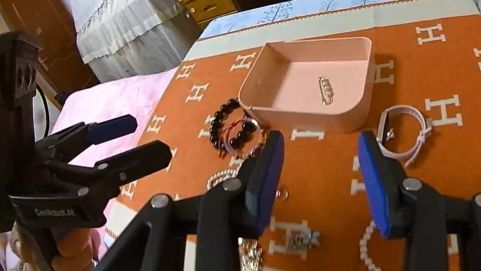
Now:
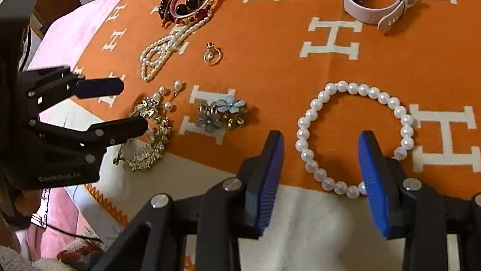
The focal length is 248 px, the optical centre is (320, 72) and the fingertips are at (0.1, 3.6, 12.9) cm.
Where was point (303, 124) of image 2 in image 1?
[362, 244]
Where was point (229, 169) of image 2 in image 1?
out of view
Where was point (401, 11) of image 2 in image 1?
[421, 148]
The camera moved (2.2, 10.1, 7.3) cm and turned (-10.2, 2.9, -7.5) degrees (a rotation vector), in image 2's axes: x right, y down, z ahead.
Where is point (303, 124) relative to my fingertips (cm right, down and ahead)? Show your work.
Match in image 1: (362, 244)
Lens distortion: too large to triangulate
Depth ≈ 15.5 cm
Right of the camera = (x − centre x) × depth ÷ focal length = (303 − 320) × 15.5 ÷ 248 = -1.1 cm
Down from the camera = (y − centre y) × depth ÷ focal length = (124 − 72) × 15.5 ÷ 248 = 3.2 cm
Offset = (right, down, depth) − fingertips = (-1.1, 3.2, 15.5) − (0.1, 3.6, 12.9) = (-1.2, -0.4, 2.6) cm
Between the fingers? no
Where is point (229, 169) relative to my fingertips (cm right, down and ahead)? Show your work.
Match in image 1: out of view, so can't triangulate
Depth ≈ 15.2 cm
Right of the camera ≈ -6.2 cm
Down from the camera ≈ 6.6 cm
Offset = (right, down, depth) − fingertips = (-6.2, 6.6, 15.2) − (0.1, 3.6, 12.9) = (-6.3, 3.0, 2.3) cm
Between the fingers? no
